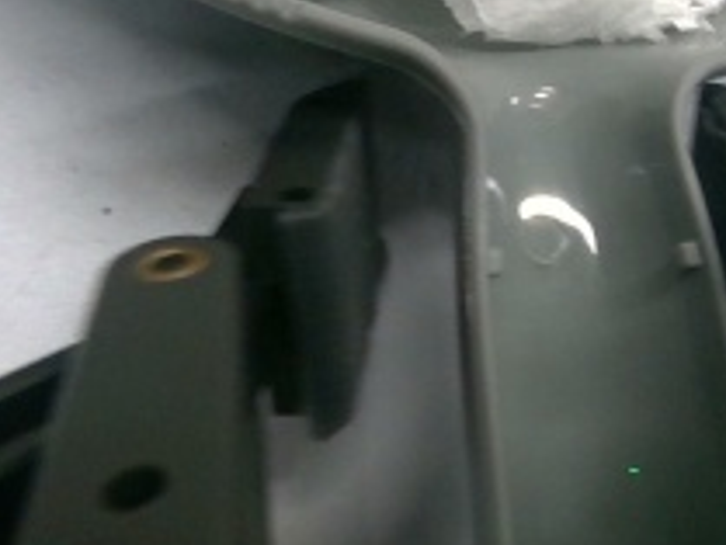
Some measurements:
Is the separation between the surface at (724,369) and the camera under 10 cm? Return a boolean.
true
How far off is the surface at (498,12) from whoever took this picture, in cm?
9.0 cm
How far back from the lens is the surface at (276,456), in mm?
100 mm
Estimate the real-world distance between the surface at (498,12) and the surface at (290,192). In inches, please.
1.5 in
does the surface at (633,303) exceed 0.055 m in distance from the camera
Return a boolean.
true
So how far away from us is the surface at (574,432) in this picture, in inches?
2.9 in
